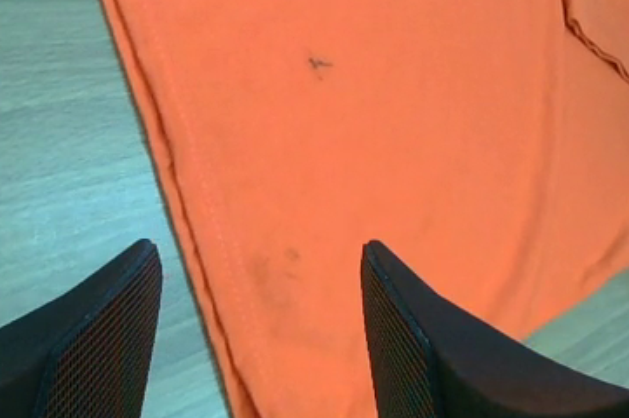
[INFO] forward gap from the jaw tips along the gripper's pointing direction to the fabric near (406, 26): 0.23 m.
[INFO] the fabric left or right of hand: Right.
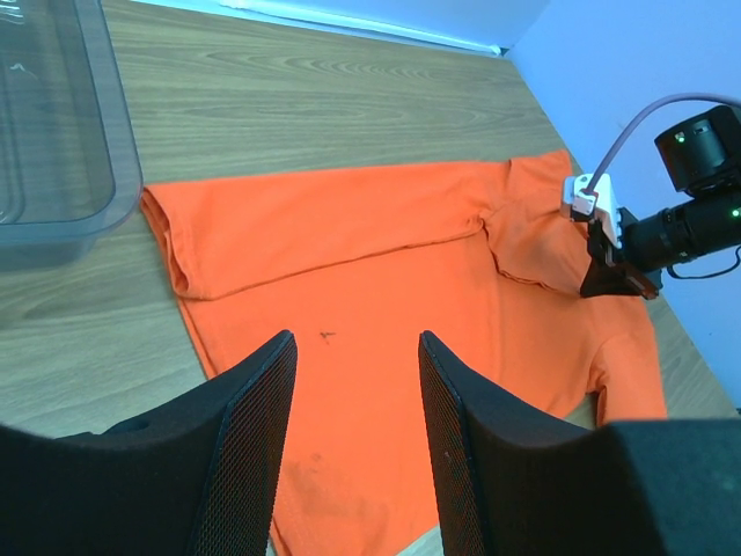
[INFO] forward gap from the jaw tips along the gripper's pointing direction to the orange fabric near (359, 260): 0.21 m.
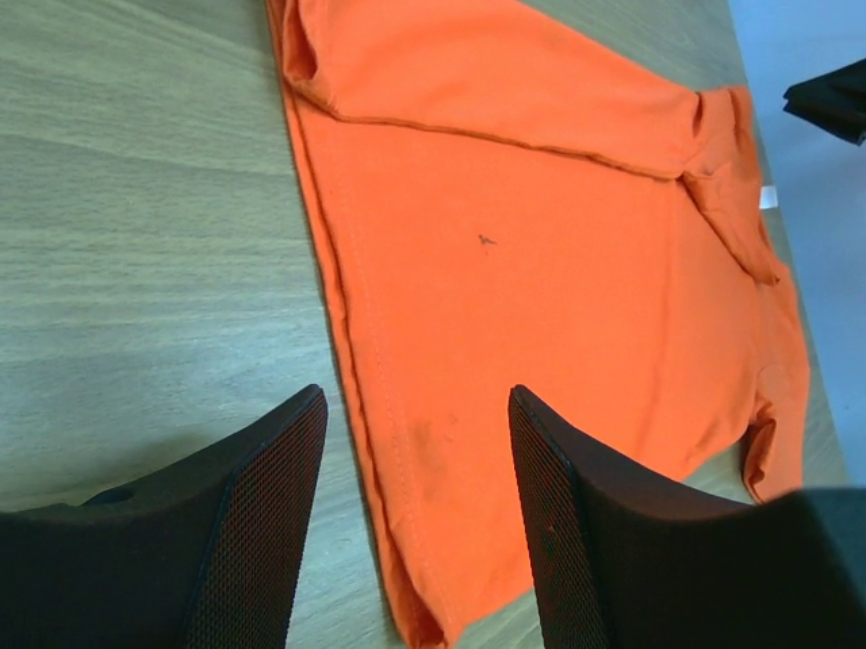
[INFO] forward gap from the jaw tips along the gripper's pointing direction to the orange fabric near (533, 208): 0.18 m.
